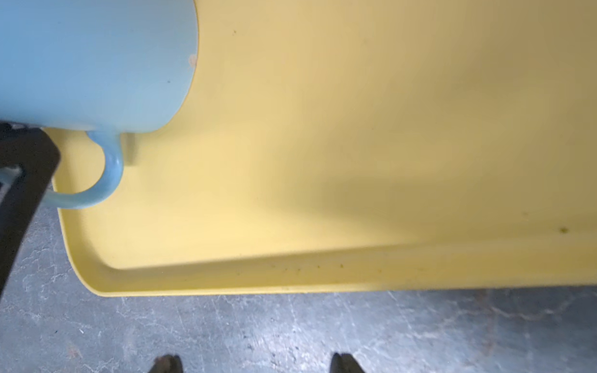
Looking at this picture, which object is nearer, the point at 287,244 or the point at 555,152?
the point at 555,152

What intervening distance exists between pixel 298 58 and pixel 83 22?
7.8 cm

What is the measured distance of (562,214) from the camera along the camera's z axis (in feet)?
0.32

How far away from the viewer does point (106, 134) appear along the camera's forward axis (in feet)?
0.45

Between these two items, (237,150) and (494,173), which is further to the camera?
(237,150)

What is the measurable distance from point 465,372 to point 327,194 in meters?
0.07

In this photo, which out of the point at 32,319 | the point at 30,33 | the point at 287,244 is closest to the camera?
the point at 30,33

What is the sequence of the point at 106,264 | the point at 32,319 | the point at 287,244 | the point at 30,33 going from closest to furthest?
the point at 30,33 → the point at 287,244 → the point at 106,264 → the point at 32,319

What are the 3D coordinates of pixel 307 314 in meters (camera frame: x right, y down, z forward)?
(0.003, 0.051, 0.140)

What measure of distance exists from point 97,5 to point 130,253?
0.414 ft

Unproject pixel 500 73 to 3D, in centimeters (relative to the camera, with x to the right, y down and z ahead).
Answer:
(5.6, -3.0, 10.1)

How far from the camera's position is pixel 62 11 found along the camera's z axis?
99mm

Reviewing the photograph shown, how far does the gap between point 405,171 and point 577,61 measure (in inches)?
1.92

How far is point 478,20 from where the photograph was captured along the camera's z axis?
3.98 inches

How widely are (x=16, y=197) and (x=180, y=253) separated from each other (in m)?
0.08

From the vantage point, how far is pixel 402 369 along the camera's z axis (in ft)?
0.41

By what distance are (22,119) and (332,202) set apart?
0.401ft

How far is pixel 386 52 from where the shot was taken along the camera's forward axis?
112 millimetres

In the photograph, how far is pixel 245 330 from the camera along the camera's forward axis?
0.15 metres

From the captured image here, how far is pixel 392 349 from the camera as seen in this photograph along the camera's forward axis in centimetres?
12.7

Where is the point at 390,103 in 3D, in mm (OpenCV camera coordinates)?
(30, -26, 113)

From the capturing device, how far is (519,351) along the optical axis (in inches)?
4.34

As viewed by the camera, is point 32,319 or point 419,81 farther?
point 32,319
